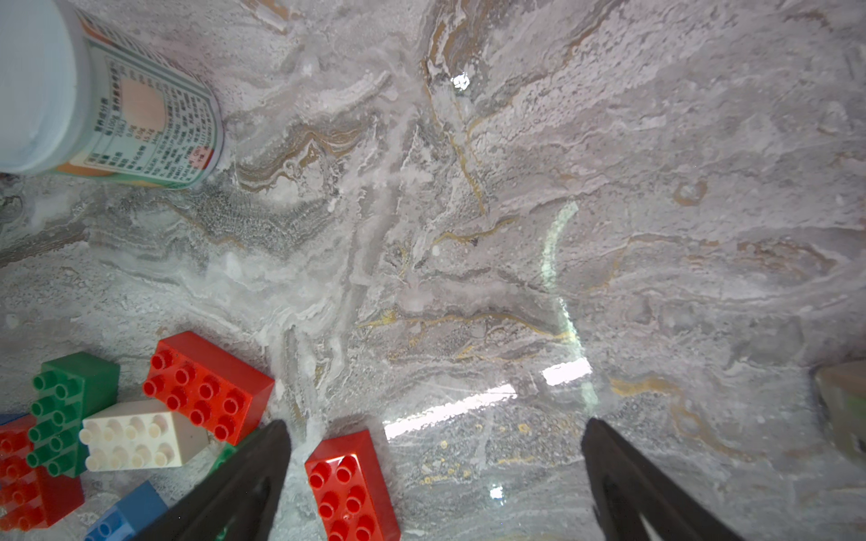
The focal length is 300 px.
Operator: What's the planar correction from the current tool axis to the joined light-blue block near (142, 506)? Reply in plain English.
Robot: Shift 19.1 cm left and 13.2 cm down.
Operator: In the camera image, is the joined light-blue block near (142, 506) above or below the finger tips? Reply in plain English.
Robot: In the camera image, the joined light-blue block near (142, 506) is below the finger tips.
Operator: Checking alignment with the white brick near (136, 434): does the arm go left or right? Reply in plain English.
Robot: Left!
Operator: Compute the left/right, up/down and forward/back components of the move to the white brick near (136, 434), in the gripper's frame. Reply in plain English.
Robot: It's 17.2 cm left, 7.2 cm down and 5.2 cm forward in the gripper's frame.
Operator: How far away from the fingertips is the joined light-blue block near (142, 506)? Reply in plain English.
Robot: Distance is 23.7 cm.
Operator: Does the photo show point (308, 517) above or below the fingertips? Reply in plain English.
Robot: Point (308, 517) appears below the fingertips in the photo.
